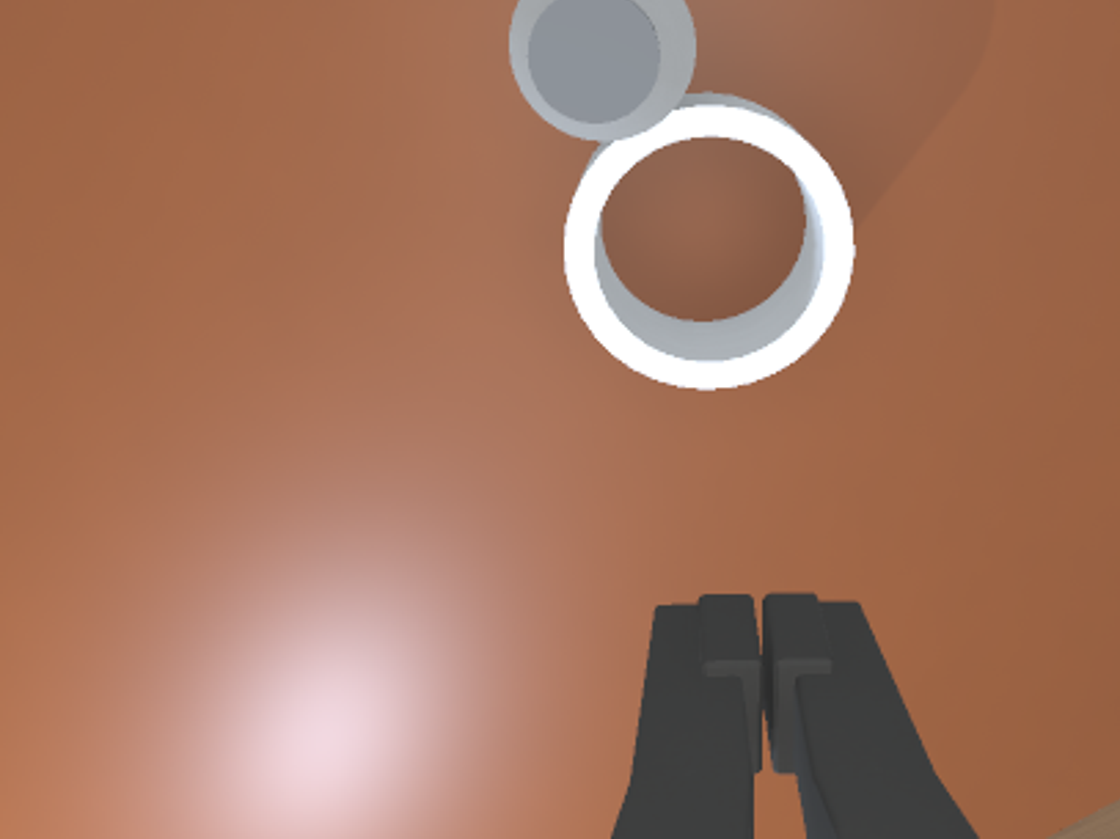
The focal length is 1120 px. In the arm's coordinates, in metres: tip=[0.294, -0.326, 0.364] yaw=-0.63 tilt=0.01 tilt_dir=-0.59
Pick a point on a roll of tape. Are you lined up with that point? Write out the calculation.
Roll of tape: pixel (722, 339)
Spot straight below the gripper: (688, 201)
Offset right in the picture ≈ 0.011 m
Offset up in the picture ≈ -0.045 m
Picture right, in the arm's axes = (cos(yaw), sin(yaw)) = (cos(-0.63), sin(-0.63)) = (0.808, -0.589)
Picture up, in the arm's axes = (-sin(yaw), cos(yaw)) = (0.589, 0.808)
Move = offset right × picture right + offset up × picture up = 0.011 × (0.808, -0.589) + (-0.045) × (0.589, 0.808) = (-0.018, -0.043) m
Target = tip + move = (0.294, -0.326) + (-0.018, -0.043) = (0.276, -0.369) m
Distance to move = √((-0.018)² + (-0.043)²) = 0.047 m
Lined up (within 0.02 m)? 0.047 ≥ 0.02, so no
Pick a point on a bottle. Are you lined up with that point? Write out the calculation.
Bottle: pixel (604, 45)
Spot straight below the gripper: (688, 201)
Offset right in the picture ≈ -0.023 m
Offset up in the picture ≈ 0.062 m
Picture right, in the arm's axes = (cos(yaw), sin(yaw)) = (cos(-0.63), sin(-0.63)) = (0.808, -0.589)
Picture up, in the arm's axes = (-sin(yaw), cos(yaw)) = (0.589, 0.808)
Move = offset right × picture right + offset up × picture up = -0.023 × (0.808, -0.589) + 0.062 × (0.589, 0.808) = (0.018, 0.064) m
Target = tip + move = (0.294, -0.326) + (0.018, 0.064) = (0.312, -0.262) m
Distance to move = √(0.018² + 0.064²) = 0.066 m
Lined up (within 0.02 m)? 0.066 ≥ 0.02, so no
